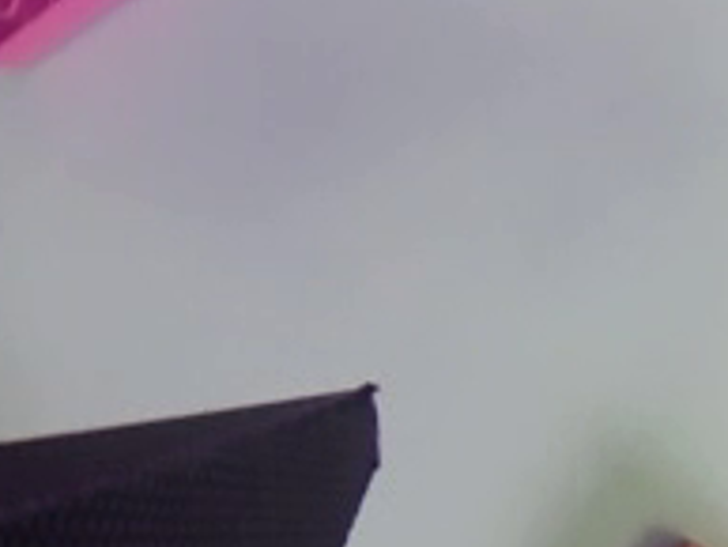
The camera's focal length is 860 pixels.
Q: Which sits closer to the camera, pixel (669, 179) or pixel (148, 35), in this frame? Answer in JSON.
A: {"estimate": "pixel (669, 179)"}
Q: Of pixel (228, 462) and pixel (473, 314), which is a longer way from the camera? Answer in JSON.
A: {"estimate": "pixel (473, 314)"}
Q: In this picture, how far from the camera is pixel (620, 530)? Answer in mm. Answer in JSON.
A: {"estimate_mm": 200}
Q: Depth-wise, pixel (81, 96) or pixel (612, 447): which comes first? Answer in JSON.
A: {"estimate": "pixel (612, 447)"}
